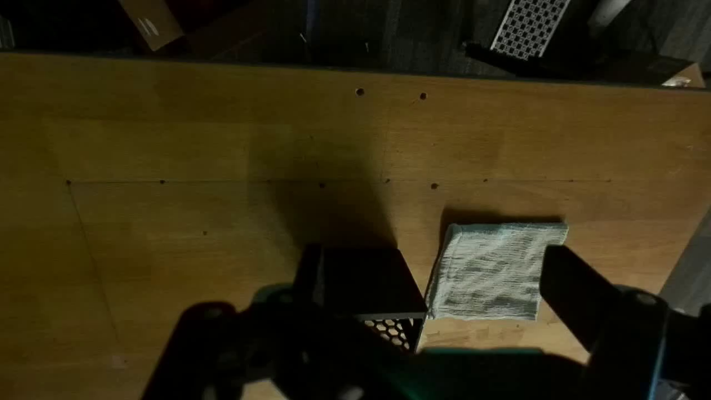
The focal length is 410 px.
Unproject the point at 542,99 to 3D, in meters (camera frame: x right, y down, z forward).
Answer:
(0.247, -0.136, 0.543)

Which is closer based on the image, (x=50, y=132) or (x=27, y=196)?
(x=50, y=132)

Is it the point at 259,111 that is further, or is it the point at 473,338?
the point at 473,338

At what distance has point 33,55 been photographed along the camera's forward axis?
40.9 cm

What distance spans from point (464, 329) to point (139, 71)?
2.132 feet

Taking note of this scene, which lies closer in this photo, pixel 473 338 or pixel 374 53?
pixel 473 338

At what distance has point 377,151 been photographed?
21.05 inches

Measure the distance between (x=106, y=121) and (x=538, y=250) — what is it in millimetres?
636

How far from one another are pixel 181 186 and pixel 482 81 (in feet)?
1.31

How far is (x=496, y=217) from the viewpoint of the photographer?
24.79 inches

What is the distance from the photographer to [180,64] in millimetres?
439

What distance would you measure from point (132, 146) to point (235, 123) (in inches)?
4.70

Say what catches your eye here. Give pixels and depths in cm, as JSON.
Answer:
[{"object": "box", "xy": [369, 281], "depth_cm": 54.9}]

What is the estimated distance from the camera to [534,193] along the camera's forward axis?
62.0 cm

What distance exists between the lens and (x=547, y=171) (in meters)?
0.60

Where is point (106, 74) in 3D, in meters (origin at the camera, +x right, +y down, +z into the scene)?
(-0.263, -0.135, 0.429)

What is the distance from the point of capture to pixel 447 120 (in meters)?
0.53

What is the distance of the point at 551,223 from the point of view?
65.5 cm
